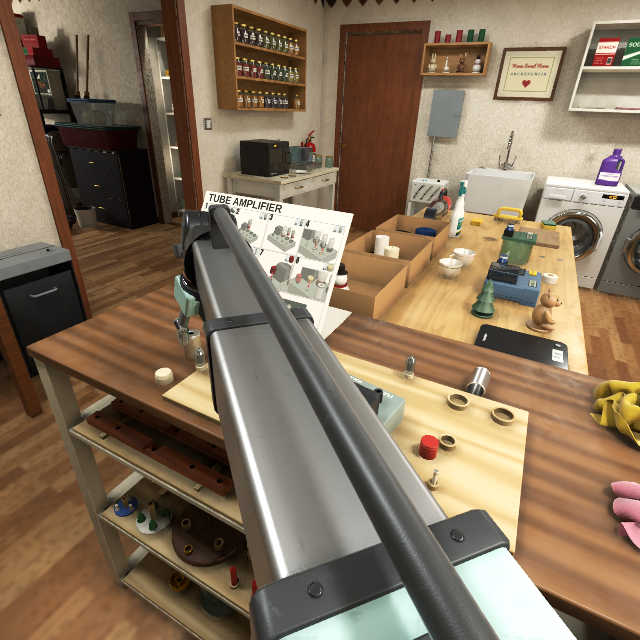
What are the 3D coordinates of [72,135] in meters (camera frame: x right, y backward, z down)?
(-2.761, -4.464, -2.058)

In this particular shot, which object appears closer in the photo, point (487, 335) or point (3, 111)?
point (487, 335)

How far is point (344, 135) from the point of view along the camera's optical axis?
4.69m

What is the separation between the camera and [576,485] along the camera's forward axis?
58.1cm

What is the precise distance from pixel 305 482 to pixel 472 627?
0.09m

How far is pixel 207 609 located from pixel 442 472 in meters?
0.97

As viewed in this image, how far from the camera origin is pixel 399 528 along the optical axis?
0.12 m

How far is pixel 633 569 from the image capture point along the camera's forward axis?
18.73 inches

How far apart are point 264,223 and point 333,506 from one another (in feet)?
2.87

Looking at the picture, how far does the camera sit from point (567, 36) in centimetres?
344.1

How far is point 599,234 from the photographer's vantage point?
3322 mm

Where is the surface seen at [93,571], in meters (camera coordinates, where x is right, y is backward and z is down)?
(-0.731, -1.292, 0.812)

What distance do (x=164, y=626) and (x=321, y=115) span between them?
4866 millimetres

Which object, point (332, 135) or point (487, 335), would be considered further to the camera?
point (332, 135)

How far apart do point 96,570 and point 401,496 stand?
1579 mm

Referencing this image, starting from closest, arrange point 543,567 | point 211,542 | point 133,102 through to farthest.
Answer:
point 543,567
point 211,542
point 133,102

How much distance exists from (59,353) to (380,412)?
67.1cm

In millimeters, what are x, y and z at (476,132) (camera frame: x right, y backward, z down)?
(1581, -4042, -1894)

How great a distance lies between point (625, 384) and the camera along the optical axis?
0.71 m

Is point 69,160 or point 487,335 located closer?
point 487,335

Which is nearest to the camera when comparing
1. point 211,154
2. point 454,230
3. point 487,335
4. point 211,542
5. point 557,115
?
point 211,542

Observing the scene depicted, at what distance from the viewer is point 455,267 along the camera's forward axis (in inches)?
57.08

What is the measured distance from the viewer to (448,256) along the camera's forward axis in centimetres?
173.2
